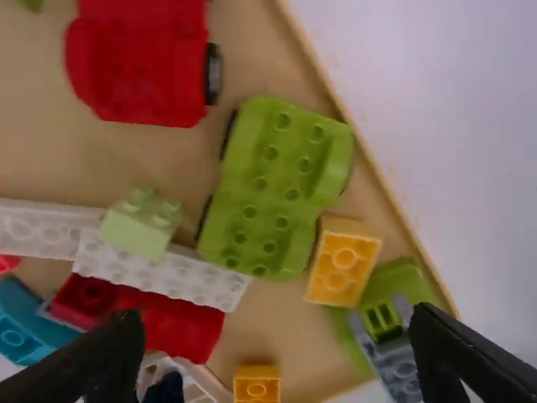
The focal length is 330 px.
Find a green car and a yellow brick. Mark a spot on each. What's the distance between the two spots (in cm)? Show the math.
Green car: pixel (269, 192), depth ≈ 16.0 cm
Yellow brick: pixel (342, 262), depth ≈ 17.9 cm
Offset in the image plane ≈ 5.4 cm
Depth offset = 17.9 − 16.0 = 1.9 cm
Total distance = √(offset in the image plane² + depth offset²) = √(5.4² + 1.9²) = 5.7 cm
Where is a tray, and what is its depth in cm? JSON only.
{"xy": [294, 333], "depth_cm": 23.3}
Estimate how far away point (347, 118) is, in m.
0.162
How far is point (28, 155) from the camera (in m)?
0.180
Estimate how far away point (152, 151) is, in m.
0.177
